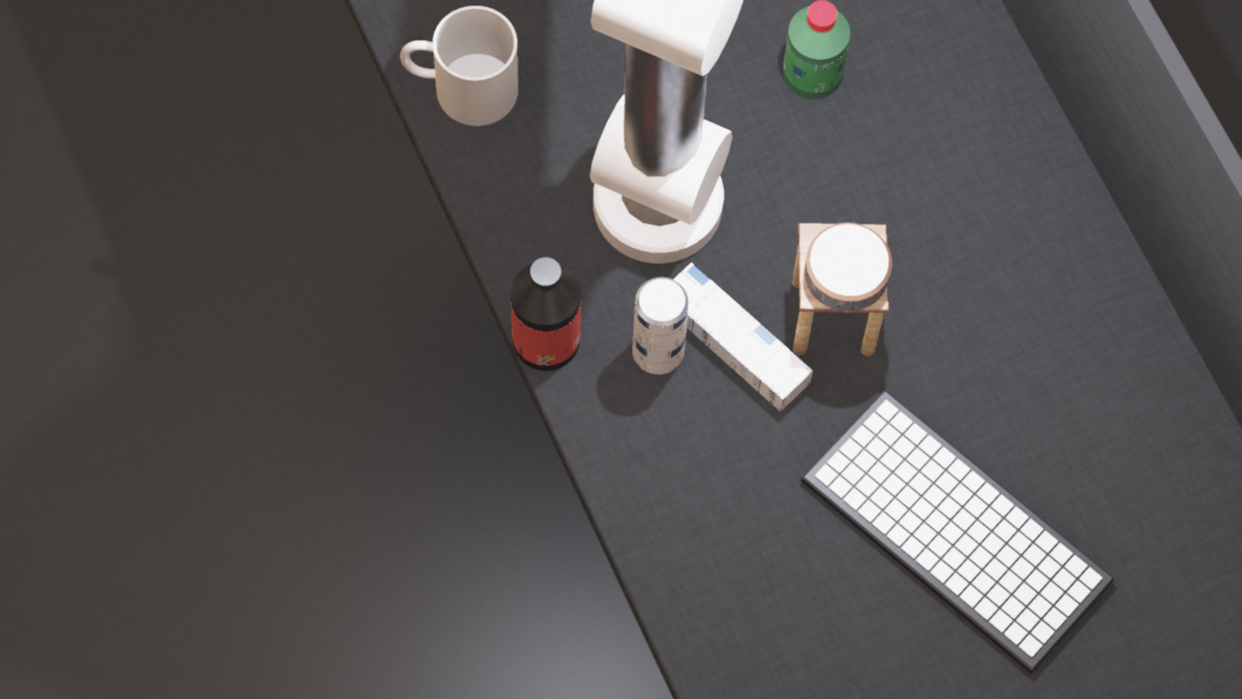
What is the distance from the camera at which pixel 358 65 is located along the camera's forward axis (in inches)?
162.09

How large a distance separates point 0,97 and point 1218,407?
1709mm

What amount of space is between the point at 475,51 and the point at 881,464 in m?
0.628

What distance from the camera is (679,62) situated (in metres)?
2.866

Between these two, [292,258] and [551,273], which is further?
[292,258]

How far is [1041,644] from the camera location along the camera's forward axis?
3101 mm

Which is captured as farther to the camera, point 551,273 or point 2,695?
point 2,695

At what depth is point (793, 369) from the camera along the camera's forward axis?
3.190m

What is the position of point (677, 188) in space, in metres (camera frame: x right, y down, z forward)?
(0.056, -0.161, 3.141)

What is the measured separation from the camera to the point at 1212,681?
3.107m

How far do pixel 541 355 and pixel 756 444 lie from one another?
0.237 metres

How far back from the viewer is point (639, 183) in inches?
124.10

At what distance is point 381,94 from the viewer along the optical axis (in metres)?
4.101

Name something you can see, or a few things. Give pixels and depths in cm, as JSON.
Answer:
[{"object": "mug", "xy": [471, 65], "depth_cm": 335.3}, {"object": "can", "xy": [847, 267], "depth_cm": 309.9}]

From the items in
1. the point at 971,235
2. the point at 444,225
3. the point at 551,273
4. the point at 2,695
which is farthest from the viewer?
the point at 444,225

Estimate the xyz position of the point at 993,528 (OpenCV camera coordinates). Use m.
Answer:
(0.373, 0.179, 3.150)

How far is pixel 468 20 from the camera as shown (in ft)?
10.790

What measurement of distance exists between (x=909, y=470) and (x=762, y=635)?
227 mm
